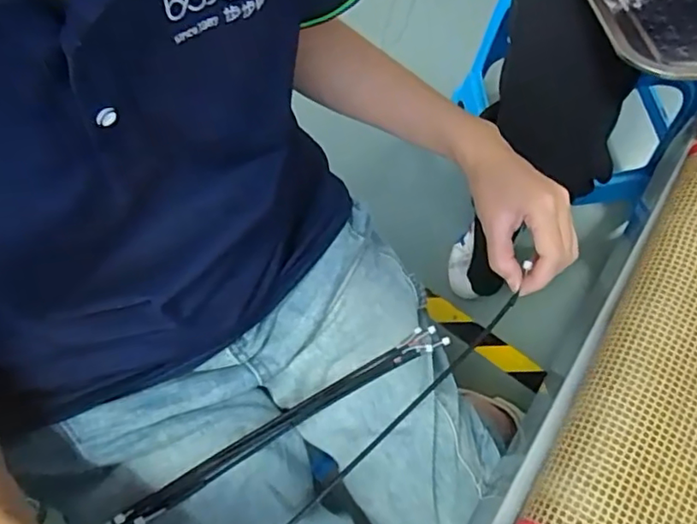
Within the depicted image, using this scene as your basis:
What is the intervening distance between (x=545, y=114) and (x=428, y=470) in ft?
1.365

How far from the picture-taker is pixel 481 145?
42.9 centimetres

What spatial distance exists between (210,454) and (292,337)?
0.359 ft

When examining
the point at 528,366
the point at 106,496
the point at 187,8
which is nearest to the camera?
the point at 187,8

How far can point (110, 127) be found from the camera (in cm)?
31.3

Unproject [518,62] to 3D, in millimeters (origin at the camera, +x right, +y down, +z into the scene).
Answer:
(203, -238, 675)

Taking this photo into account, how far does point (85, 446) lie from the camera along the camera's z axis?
42.4 centimetres

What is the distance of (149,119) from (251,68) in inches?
2.92

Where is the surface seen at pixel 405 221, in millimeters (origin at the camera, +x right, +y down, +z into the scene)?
(115, -80, 1140)

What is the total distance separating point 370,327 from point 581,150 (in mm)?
321

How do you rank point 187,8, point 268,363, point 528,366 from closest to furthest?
point 187,8
point 268,363
point 528,366

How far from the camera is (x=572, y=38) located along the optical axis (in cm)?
60.4

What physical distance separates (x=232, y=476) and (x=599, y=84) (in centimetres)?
50.9

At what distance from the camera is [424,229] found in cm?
113.2

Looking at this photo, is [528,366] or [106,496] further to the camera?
[528,366]

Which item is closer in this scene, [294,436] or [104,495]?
[104,495]

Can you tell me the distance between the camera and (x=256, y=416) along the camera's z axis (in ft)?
1.587

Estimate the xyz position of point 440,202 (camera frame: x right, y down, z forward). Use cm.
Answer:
(18.2, -11.7, 113.8)

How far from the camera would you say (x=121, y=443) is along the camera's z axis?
0.434m

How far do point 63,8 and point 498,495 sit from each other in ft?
1.648

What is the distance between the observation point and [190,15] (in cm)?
31.4

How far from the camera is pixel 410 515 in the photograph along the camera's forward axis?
0.513m
